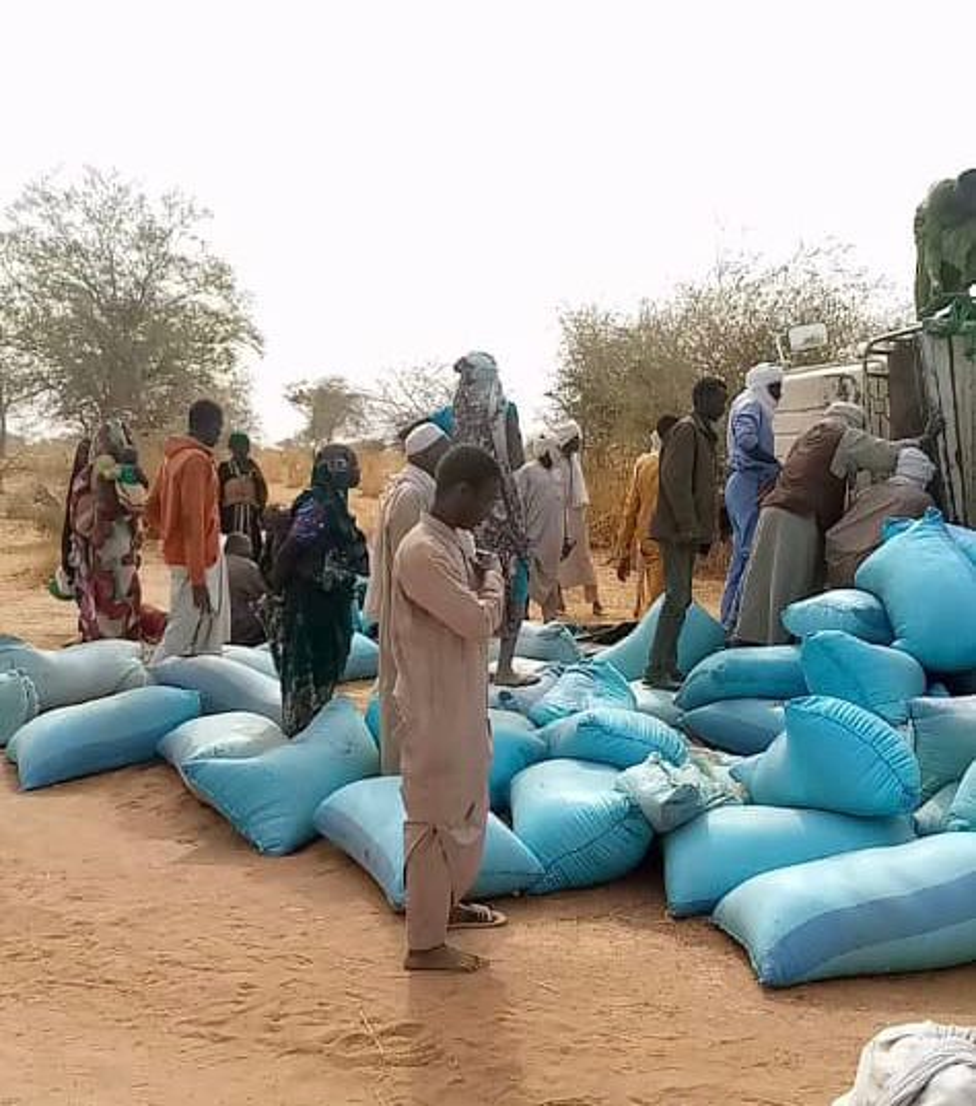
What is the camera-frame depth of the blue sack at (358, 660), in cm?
791.8
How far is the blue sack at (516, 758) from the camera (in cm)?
528.5
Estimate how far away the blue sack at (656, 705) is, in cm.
644.5
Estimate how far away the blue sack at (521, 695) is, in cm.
623.8
